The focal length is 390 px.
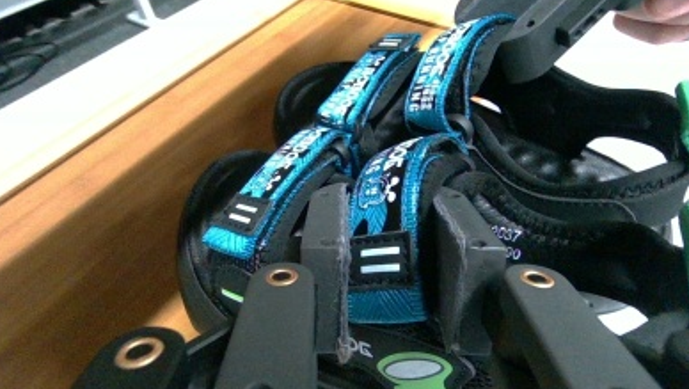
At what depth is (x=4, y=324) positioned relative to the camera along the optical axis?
188mm

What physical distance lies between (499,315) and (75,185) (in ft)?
0.857

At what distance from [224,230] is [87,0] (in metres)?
2.283

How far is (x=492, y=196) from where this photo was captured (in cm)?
11.2

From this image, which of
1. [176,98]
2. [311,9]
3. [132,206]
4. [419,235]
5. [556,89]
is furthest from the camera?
[311,9]

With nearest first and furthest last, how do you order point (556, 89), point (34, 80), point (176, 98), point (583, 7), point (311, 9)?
1. point (583, 7)
2. point (556, 89)
3. point (176, 98)
4. point (311, 9)
5. point (34, 80)

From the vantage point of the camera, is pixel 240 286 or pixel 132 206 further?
pixel 132 206

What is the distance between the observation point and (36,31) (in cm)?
174.5

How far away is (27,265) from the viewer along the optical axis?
0.679ft

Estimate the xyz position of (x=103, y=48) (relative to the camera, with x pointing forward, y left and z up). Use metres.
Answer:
(1.638, 1.022, 0.619)

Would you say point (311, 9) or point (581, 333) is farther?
point (311, 9)

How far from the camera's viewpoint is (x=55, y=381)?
0.557ft

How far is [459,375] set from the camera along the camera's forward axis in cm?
9.3

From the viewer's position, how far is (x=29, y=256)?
0.691 ft

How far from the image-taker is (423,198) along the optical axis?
0.306ft

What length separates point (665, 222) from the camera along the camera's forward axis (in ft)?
0.359

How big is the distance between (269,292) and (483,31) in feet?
0.382

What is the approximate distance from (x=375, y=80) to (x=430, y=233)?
9.3 cm

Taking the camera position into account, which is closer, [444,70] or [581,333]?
[581,333]

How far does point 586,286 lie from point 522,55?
8.0 centimetres

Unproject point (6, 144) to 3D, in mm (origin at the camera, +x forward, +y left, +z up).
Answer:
(278, 242, 36)

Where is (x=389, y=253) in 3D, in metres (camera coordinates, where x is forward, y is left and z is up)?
(0.088, -0.010, -0.013)

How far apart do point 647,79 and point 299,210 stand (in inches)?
12.41
